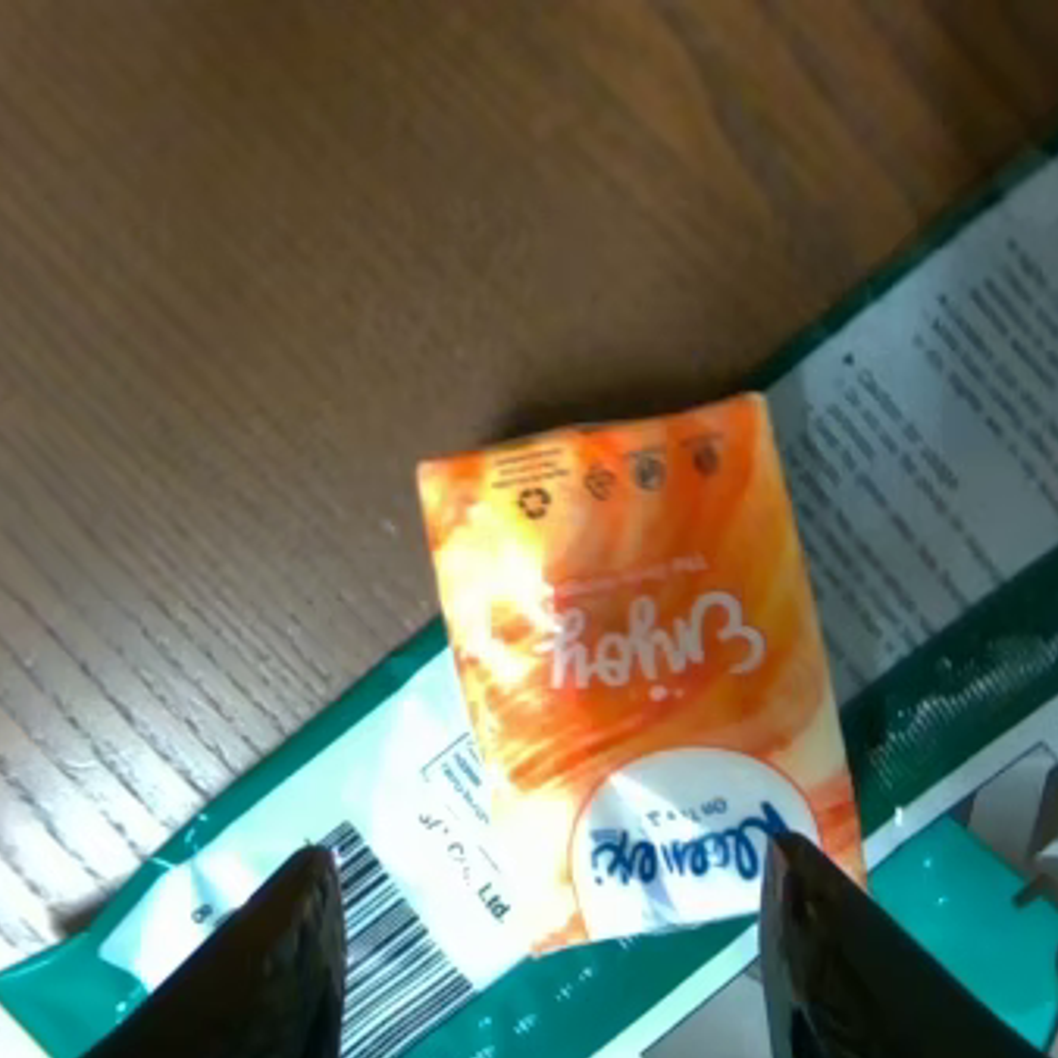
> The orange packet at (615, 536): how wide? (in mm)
53 mm.
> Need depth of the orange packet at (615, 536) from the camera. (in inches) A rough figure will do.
6 in.
